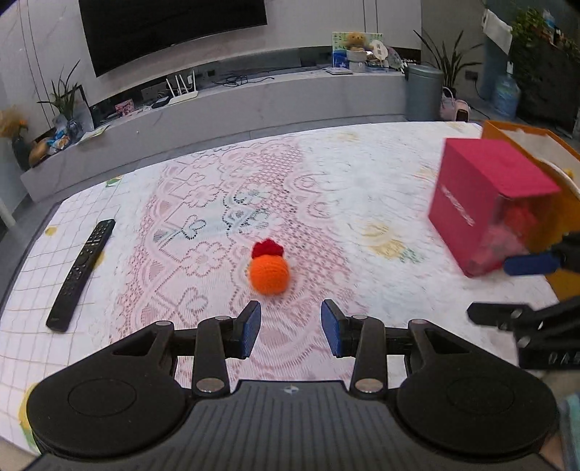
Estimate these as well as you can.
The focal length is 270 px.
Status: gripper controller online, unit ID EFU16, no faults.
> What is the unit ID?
EFU16
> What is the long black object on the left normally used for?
Controlling a TV or similar device
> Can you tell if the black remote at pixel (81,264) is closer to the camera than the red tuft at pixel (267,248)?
No.
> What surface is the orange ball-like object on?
It is on a pale surface with a pink, lace-like pattern.
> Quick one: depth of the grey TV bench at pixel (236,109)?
1.48 m or so.
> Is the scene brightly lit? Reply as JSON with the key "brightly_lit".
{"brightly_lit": true}
